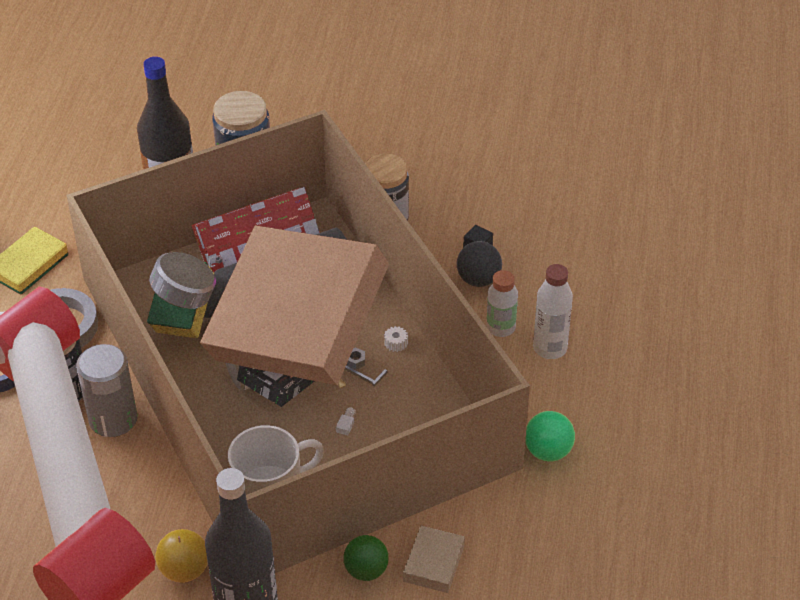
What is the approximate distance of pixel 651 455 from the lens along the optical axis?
2.215 meters

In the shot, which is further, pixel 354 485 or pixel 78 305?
pixel 78 305

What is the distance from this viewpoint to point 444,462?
210.2cm

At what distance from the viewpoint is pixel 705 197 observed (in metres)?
2.559

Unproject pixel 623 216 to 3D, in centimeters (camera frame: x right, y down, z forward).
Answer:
(34.1, -12.7, 253.1)

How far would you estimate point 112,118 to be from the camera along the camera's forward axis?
269.3 cm

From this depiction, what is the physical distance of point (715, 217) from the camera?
252.9cm

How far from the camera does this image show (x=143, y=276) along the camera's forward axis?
2444 mm

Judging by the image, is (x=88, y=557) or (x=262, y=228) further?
(x=262, y=228)

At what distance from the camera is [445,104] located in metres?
2.714

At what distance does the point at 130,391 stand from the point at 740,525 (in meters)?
0.818

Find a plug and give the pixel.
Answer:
(346, 422)

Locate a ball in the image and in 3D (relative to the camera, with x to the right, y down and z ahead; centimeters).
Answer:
(478,263), at (11.3, -5.2, 238.2)

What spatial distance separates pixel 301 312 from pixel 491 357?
252 millimetres

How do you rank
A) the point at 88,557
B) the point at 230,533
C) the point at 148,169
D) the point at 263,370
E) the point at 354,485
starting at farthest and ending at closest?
the point at 148,169 → the point at 263,370 → the point at 354,485 → the point at 230,533 → the point at 88,557

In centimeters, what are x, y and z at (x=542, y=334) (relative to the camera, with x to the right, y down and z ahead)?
(19.8, 4.8, 230.3)

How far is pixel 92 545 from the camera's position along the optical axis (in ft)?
5.310

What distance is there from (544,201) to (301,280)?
542mm

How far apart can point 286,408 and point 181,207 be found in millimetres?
365
